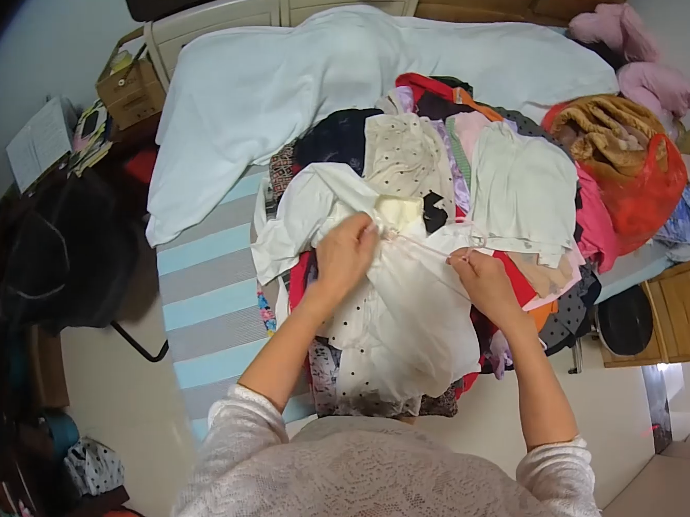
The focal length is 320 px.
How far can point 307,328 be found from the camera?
0.411m

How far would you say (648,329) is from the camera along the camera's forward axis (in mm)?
815

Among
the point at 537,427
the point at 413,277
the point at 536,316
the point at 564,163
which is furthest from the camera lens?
the point at 536,316

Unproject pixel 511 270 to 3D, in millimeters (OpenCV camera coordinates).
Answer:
(372, 22, 648)

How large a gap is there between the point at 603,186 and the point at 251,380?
0.897 m

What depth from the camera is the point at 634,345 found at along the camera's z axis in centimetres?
81.4

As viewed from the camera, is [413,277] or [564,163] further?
[564,163]

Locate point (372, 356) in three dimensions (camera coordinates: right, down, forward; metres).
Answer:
(0.051, 0.194, 0.609)

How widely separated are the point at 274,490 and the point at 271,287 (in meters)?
0.586

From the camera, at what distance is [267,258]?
29.67 inches

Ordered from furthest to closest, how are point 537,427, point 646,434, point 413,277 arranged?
point 646,434, point 413,277, point 537,427

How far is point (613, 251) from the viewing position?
25.48 inches

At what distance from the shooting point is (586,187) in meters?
0.607

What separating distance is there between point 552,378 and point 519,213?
405 millimetres

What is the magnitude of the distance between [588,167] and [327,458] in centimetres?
87.1

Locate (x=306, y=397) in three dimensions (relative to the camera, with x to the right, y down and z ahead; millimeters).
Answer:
(-105, 328, 715)

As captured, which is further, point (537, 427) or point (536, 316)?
point (536, 316)

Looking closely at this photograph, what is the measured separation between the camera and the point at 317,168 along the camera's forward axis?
23.33 inches

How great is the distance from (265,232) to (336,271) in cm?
38.4

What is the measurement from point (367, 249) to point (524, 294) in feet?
1.378

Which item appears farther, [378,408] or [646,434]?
[646,434]

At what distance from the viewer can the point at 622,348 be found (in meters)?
0.833

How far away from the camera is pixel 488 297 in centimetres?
36.7
